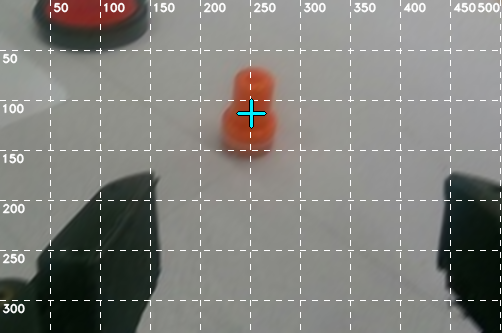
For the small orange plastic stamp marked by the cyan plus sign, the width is 2.3 cm.
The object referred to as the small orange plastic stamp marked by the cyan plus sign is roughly 4.1 cm long.
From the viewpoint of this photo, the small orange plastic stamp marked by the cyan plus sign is 20.1 cm away.
